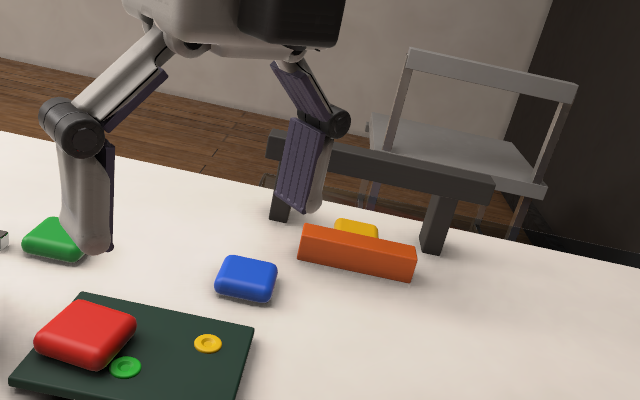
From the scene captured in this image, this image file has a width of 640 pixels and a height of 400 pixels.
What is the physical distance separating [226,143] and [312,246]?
2616mm

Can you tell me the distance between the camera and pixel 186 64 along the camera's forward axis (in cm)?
364.4

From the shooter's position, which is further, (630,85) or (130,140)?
(130,140)

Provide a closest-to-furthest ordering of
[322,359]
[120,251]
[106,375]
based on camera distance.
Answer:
[106,375] < [322,359] < [120,251]

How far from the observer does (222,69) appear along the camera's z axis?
11.947 ft

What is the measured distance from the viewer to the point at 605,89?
244.6cm

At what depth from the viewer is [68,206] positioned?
0.680ft

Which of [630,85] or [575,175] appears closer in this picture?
[630,85]

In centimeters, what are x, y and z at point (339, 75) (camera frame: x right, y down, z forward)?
(12.6, -80.7, 360.5)

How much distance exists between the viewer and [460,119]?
3.665 m

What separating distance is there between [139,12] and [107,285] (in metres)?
0.320

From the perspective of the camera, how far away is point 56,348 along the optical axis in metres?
0.358

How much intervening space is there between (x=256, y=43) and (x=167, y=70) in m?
3.688

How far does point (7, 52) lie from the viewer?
3.694 metres

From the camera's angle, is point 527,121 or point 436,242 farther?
point 527,121

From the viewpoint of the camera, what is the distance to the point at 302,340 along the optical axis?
455mm

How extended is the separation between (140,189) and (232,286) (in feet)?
0.740

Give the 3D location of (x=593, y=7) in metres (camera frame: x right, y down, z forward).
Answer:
(1.350, -0.950, 2.746)

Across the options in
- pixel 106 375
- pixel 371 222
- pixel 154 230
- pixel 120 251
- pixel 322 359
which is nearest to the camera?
pixel 106 375

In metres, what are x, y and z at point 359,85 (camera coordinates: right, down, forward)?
(0.257, -0.745, 3.622)

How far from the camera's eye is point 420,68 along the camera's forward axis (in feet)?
5.521

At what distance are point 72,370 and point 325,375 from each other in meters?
0.177

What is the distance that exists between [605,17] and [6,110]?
117.81 inches
